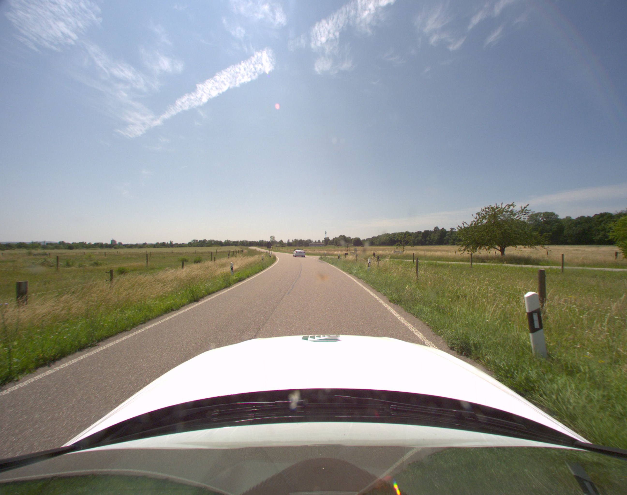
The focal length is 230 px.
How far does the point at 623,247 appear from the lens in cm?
2171

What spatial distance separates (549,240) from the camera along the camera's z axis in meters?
25.6

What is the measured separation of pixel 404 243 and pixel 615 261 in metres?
21.6

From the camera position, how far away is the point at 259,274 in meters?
16.5

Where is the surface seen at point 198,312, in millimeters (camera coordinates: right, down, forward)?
(-3274, 1793, 6441)

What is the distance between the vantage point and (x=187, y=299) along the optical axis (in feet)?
24.4

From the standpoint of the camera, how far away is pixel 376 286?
8688 millimetres

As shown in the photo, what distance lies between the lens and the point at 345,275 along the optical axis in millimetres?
13853

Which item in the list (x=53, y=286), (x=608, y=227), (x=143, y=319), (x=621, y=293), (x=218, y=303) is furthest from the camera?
(x=608, y=227)

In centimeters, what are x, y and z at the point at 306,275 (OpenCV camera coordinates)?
(-70, 176, 1416)

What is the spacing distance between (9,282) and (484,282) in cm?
3207

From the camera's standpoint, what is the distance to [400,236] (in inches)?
1509

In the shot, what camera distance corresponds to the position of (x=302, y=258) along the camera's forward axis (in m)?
37.9

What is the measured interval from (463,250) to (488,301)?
26700 mm

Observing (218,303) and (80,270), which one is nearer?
(218,303)

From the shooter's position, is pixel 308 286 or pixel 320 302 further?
pixel 308 286

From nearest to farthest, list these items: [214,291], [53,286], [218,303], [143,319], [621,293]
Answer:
1. [143,319]
2. [218,303]
3. [214,291]
4. [621,293]
5. [53,286]

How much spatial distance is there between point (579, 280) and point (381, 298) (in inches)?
616

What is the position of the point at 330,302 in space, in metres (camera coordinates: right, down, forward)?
(0.36, 1.63, 6.92)

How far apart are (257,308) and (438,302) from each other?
4.92 m

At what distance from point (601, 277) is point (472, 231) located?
15.7 metres

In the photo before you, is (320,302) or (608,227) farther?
(608,227)

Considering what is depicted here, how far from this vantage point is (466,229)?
2847cm
